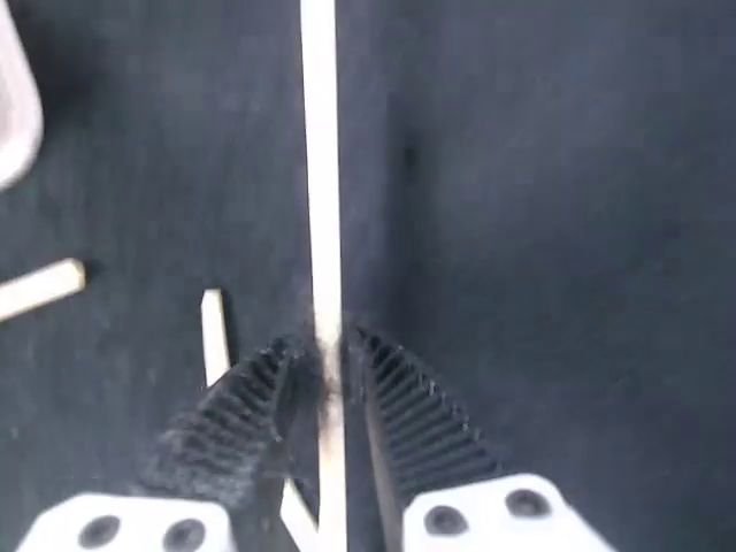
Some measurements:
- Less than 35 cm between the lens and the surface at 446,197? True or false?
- True.
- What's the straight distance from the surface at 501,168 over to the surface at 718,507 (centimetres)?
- Around 11.4 cm.
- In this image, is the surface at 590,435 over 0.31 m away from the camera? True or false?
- False.
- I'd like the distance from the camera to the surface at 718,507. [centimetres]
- Around 14.7 cm.
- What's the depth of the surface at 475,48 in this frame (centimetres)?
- Around 13.9 cm.
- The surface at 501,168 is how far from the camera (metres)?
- Around 0.141 m.
